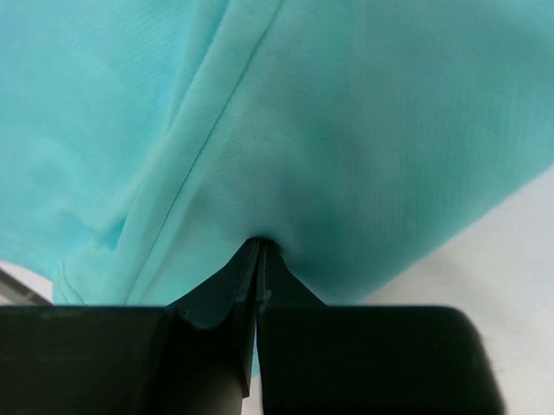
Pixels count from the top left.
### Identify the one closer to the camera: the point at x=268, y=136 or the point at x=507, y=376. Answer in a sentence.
Of the point at x=268, y=136 and the point at x=507, y=376, the camera is closer to the point at x=268, y=136.

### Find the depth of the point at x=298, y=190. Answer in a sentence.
Seen from the camera, the point at x=298, y=190 lies at a depth of 4.9 inches.

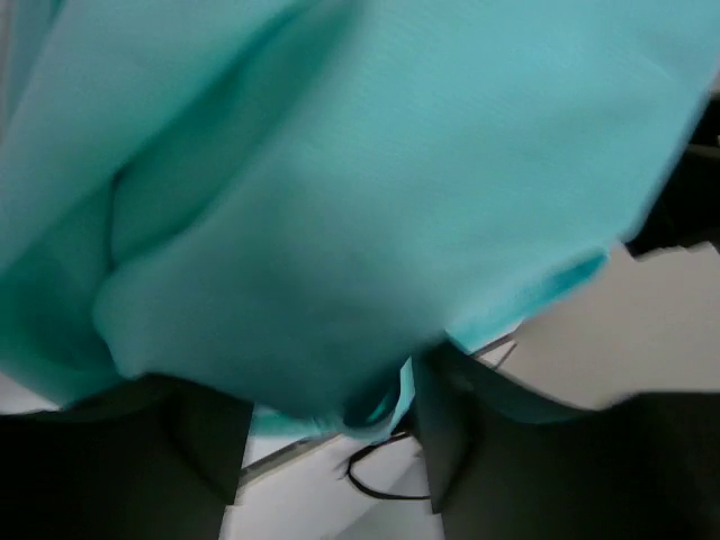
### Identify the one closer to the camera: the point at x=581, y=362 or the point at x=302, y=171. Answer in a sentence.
Of the point at x=581, y=362 and the point at x=302, y=171, the camera is closer to the point at x=302, y=171.

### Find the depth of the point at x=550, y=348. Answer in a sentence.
Seen from the camera, the point at x=550, y=348 lies at a depth of 29.9 inches.

